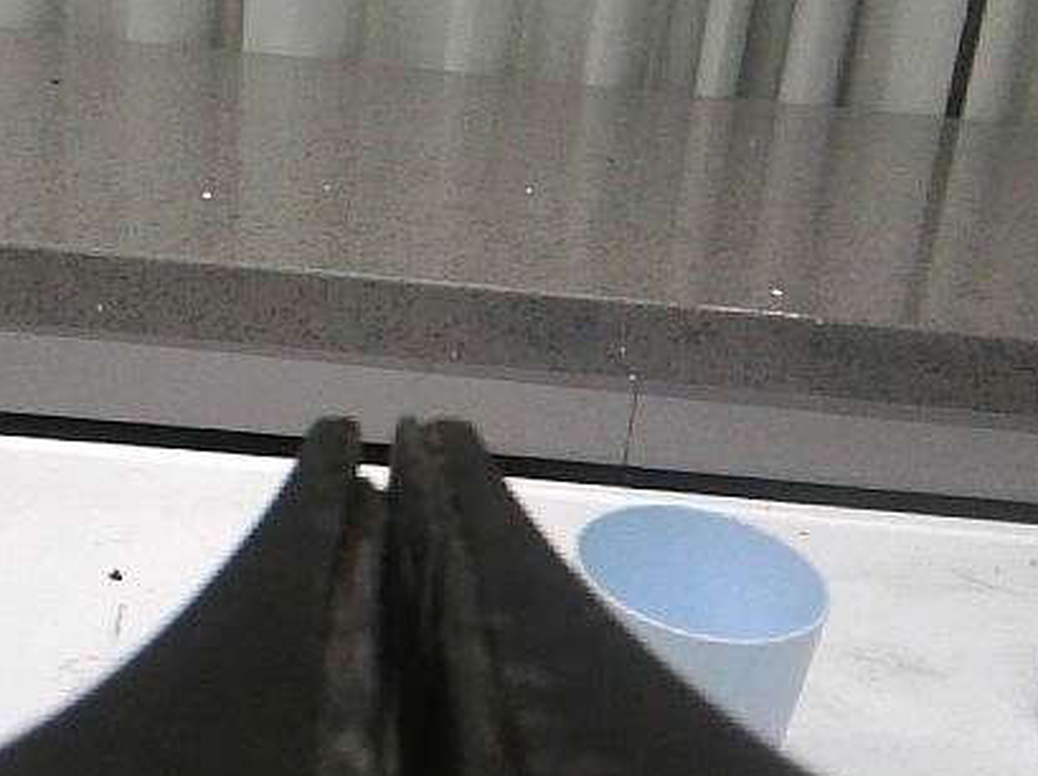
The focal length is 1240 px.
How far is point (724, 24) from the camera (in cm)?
116.5
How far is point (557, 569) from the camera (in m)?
0.09
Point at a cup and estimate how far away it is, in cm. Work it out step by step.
Location: (704, 612)
Edges: (610, 510), (808, 668)
Apparent span = √((808 - 610)² + (668 - 510)²) = 253 px
Actual span ≈ 7.8 cm
Depth = focal length · actual span / apparent span = 1240 · 7.8 / 253 = 38.2 cm
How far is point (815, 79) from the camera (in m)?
1.18
